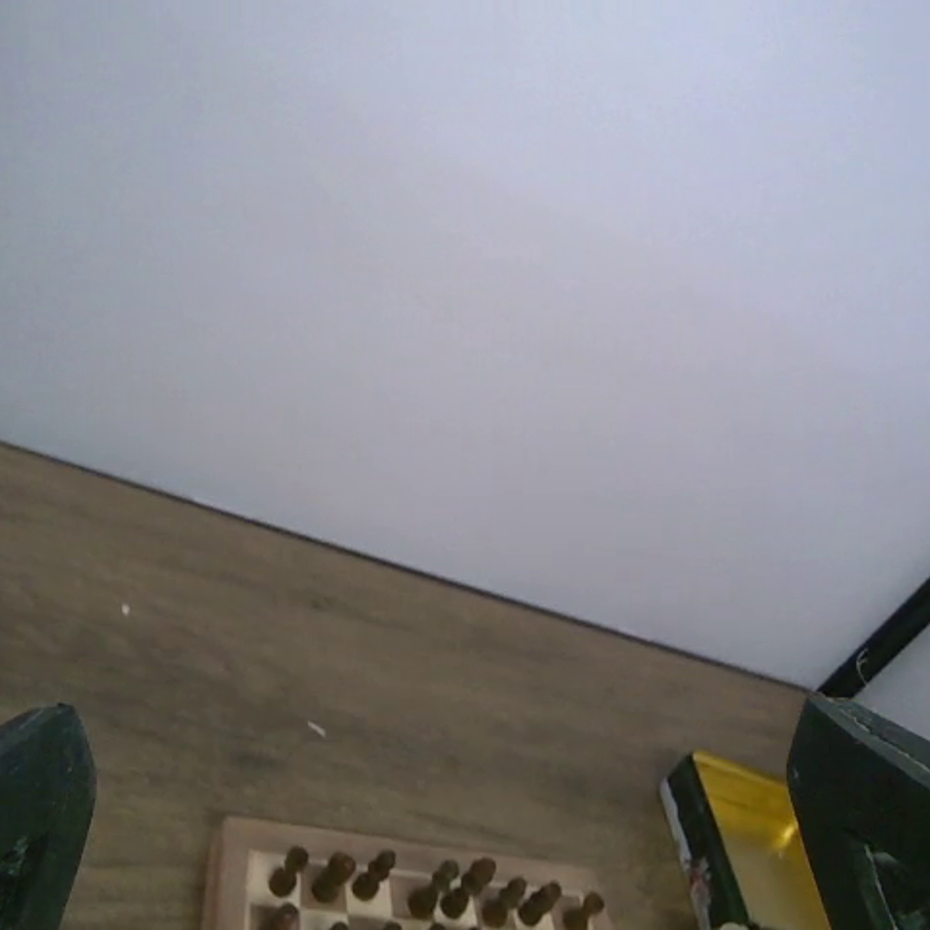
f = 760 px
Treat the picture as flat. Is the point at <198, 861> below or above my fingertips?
Below
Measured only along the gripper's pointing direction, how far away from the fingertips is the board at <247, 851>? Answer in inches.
10.0in
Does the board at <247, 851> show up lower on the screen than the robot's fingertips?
Yes
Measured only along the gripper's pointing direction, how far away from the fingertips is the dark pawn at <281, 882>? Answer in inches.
9.4in
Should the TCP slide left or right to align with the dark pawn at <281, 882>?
Left
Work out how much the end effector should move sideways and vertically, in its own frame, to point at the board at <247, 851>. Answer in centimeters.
12.0cm left, then 34.1cm down
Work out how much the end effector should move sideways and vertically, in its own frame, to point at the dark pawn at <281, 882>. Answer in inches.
3.8in left, then 13.7in down
